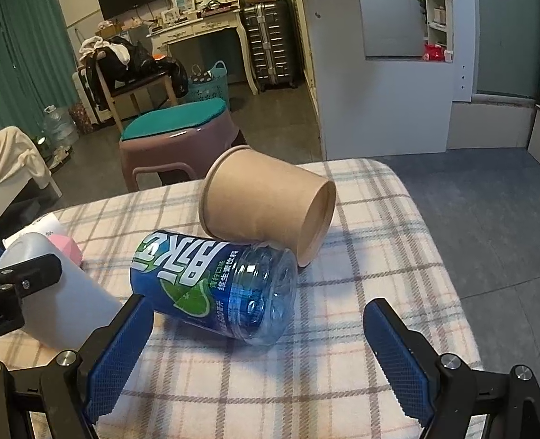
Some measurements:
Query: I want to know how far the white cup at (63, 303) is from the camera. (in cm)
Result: 15.0 centimetres
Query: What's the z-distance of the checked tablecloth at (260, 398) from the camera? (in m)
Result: 0.169 metres
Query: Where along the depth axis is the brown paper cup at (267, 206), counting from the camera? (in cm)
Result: 21.0 centimetres
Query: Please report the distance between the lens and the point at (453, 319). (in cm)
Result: 17.8 centimetres
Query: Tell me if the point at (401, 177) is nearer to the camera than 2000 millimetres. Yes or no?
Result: yes
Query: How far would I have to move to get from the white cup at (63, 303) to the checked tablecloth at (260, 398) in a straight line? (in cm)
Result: 14.5 centimetres
